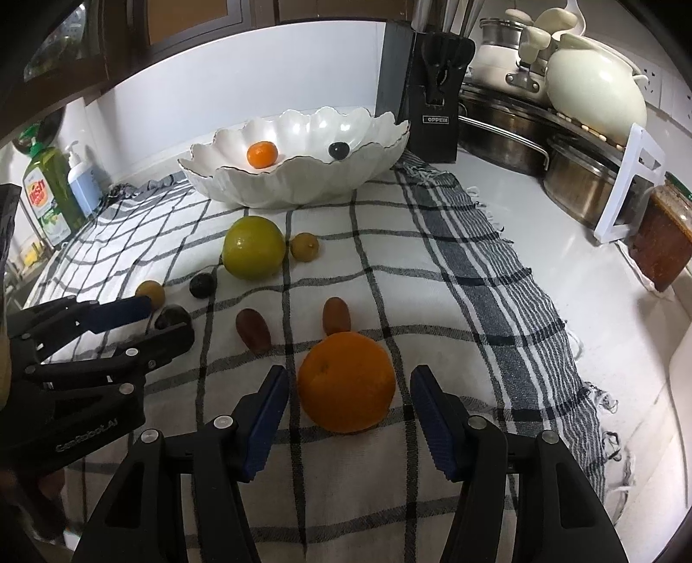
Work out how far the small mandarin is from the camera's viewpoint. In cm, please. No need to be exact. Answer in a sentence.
Looking through the camera, the small mandarin is about 31 cm away.
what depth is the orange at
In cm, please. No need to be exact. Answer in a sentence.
From where the picture was taken, the orange is about 10 cm away.
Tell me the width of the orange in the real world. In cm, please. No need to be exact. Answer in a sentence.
To fit around the orange, the fingers should spread 4 cm.
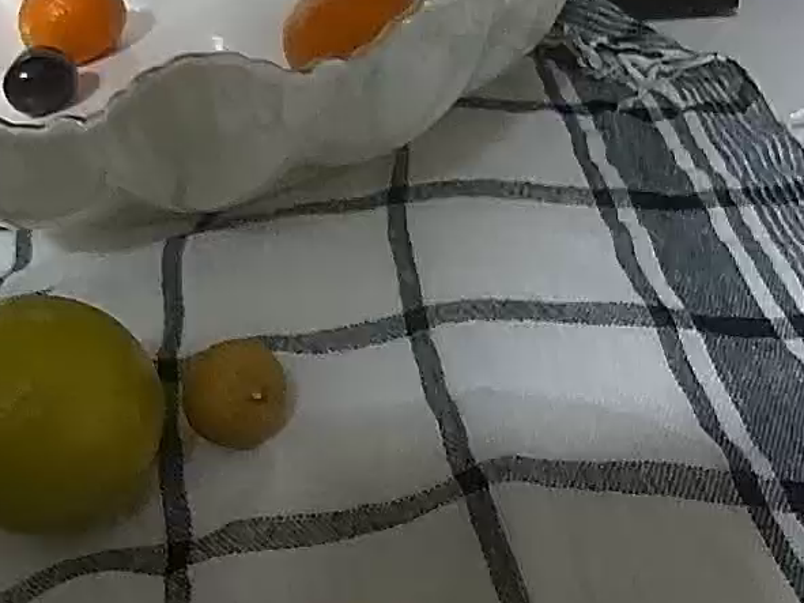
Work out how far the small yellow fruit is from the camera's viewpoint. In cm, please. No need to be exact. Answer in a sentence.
Looking through the camera, the small yellow fruit is about 17 cm away.
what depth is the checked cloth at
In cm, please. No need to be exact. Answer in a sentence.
From where the picture was taken, the checked cloth is about 17 cm away.
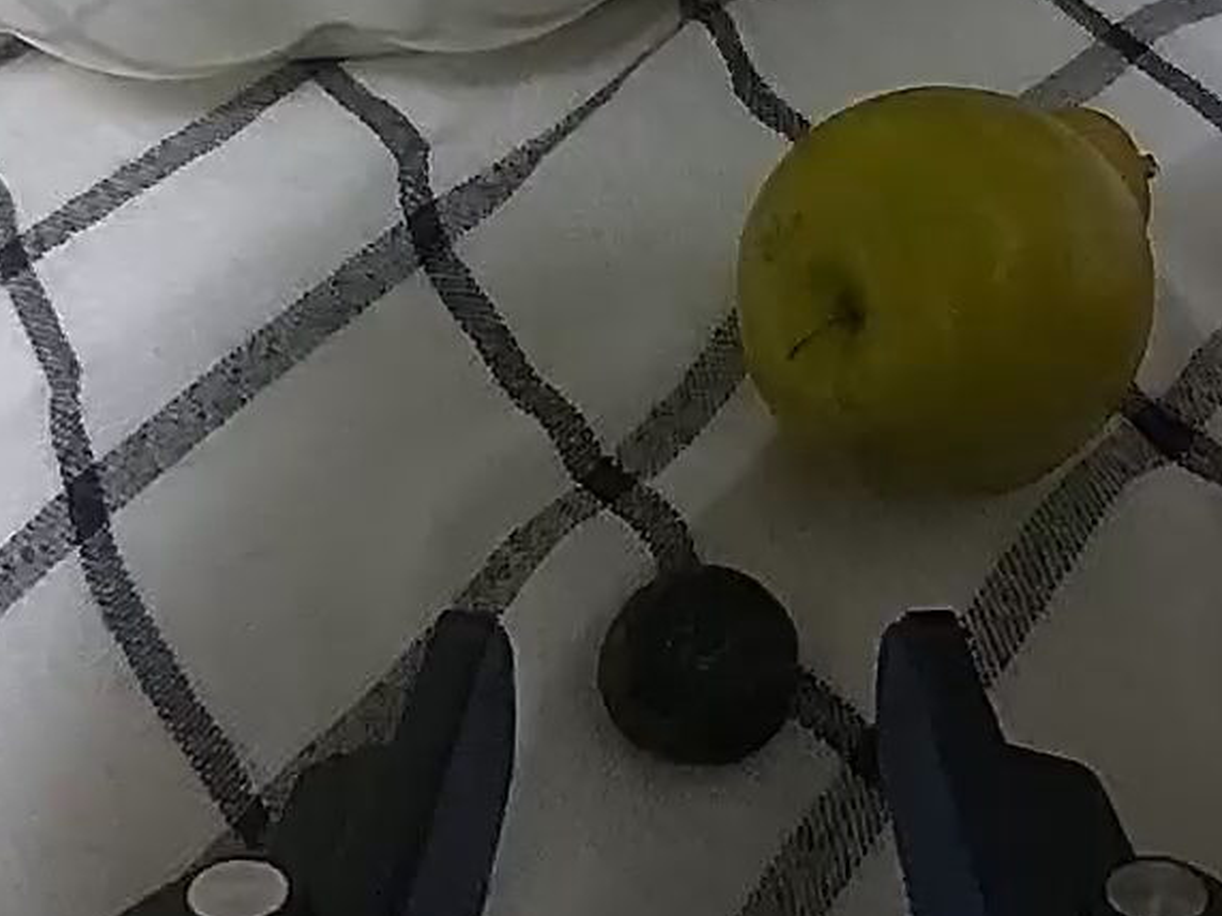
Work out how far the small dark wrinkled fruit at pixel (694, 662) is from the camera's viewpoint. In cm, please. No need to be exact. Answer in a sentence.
Looking through the camera, the small dark wrinkled fruit at pixel (694, 662) is about 14 cm away.
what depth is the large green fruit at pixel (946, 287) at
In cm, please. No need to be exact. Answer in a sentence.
From where the picture was taken, the large green fruit at pixel (946, 287) is about 13 cm away.
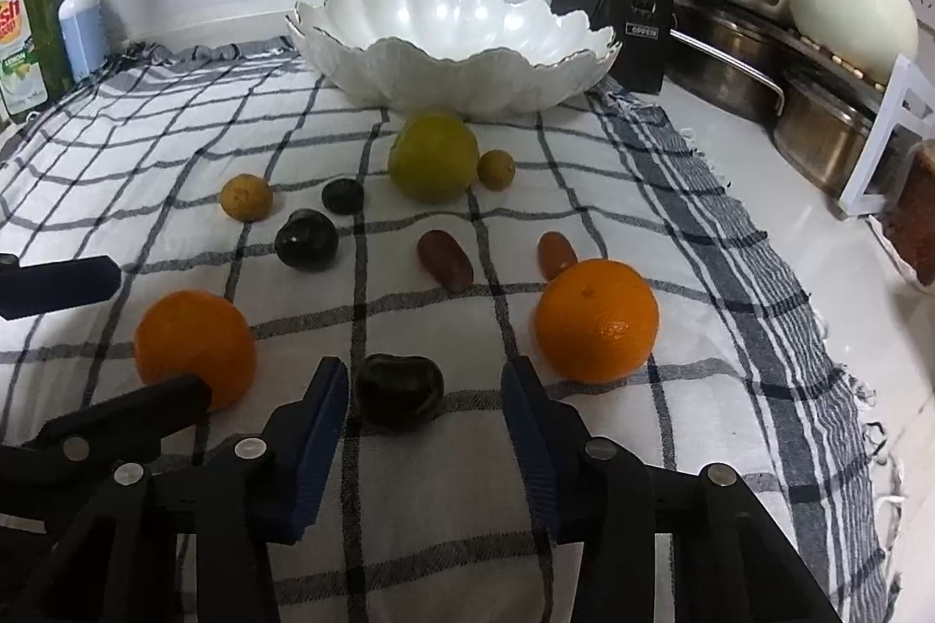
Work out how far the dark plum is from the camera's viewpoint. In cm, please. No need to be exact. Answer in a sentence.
Looking through the camera, the dark plum is about 13 cm away.
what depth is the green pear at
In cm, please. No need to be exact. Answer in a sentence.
From where the picture was taken, the green pear is about 21 cm away.
